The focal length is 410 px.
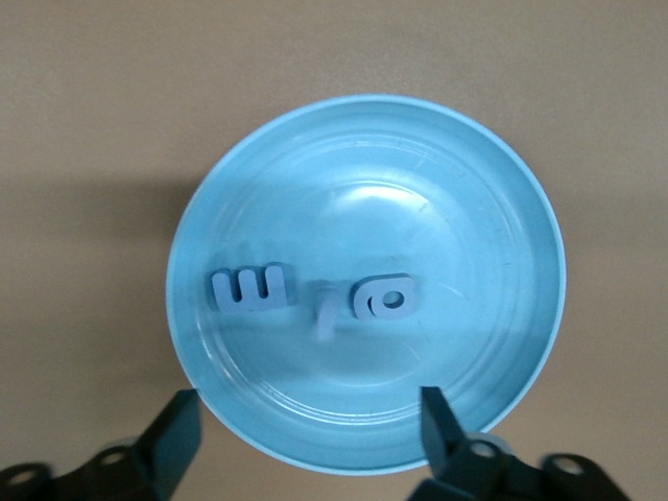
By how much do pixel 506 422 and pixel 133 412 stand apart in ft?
0.73

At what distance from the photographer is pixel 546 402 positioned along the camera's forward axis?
0.25 meters

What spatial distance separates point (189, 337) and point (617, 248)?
0.783ft

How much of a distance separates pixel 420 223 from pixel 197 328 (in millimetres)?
126

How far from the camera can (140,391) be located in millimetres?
228

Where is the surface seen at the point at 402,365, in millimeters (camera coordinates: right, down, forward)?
(38, 65, 230)

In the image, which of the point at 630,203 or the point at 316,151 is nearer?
the point at 316,151

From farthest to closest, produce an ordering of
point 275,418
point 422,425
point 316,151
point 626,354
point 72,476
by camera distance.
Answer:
1. point 626,354
2. point 275,418
3. point 316,151
4. point 422,425
5. point 72,476

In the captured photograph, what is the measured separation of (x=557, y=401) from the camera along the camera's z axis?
24.7 centimetres

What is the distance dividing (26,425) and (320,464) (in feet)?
0.56

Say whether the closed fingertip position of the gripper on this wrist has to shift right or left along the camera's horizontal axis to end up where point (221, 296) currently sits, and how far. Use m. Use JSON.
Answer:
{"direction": "left", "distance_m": 0.047}

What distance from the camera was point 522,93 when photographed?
20.5 cm

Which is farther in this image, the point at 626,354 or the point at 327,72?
the point at 626,354

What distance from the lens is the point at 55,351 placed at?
220mm

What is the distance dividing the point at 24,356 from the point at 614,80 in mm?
347

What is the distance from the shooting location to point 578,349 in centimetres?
24.0

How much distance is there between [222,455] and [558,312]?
20.7 cm

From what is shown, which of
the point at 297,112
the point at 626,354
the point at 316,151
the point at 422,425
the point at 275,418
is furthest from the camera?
the point at 626,354

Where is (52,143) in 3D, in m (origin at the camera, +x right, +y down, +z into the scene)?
(-0.139, -0.053, 0.196)

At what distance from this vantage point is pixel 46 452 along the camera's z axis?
0.23 m

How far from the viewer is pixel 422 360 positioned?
0.757ft

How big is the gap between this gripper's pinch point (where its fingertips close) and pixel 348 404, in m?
0.07

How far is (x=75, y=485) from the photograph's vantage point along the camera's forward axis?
102 mm

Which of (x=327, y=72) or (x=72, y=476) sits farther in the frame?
(x=327, y=72)

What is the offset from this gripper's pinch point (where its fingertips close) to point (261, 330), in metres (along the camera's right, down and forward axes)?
(-0.029, -0.018, 0.053)

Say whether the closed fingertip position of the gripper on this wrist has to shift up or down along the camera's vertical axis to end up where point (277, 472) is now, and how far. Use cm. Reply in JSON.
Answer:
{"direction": "down", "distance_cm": 7.5}

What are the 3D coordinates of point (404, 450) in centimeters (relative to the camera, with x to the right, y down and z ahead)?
(3.8, 11.2, 22.6)
